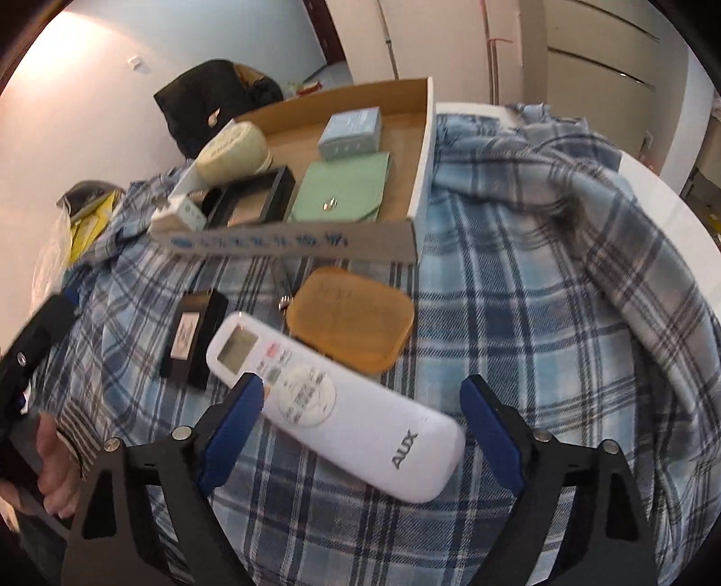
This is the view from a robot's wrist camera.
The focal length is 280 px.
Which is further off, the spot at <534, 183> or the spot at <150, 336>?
spot at <150, 336>

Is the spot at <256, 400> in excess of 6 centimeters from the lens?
Yes

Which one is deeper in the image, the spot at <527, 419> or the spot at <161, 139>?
spot at <161, 139>

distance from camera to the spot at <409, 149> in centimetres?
19.9

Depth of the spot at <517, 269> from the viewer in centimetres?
13.7

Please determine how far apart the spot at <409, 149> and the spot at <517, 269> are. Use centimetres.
13.2

